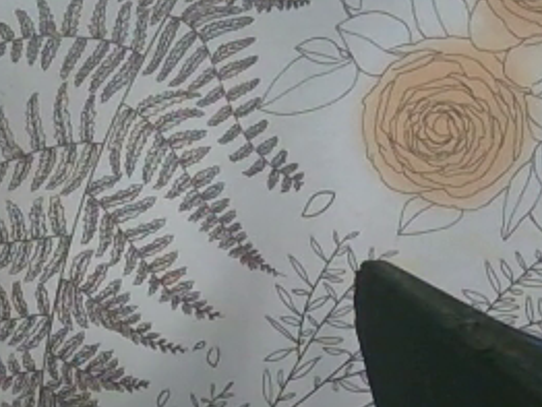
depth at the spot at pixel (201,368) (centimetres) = 20.6
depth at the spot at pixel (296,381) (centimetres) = 20.8
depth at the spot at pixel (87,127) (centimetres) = 20.1
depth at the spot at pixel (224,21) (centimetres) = 20.2
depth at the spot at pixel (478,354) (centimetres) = 10.7
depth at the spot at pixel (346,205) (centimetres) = 20.6
